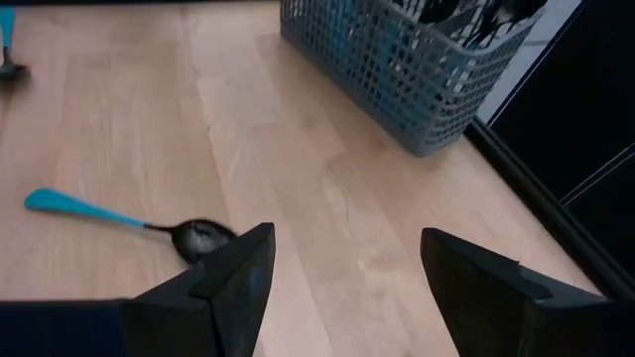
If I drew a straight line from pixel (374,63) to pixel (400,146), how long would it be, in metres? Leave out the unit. 0.097
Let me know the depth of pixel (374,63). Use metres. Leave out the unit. 0.357
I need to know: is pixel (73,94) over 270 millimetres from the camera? Yep.
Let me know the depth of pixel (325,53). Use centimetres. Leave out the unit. 42.2
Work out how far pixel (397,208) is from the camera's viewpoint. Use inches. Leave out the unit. 12.5
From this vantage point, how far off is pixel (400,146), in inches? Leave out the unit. 14.7
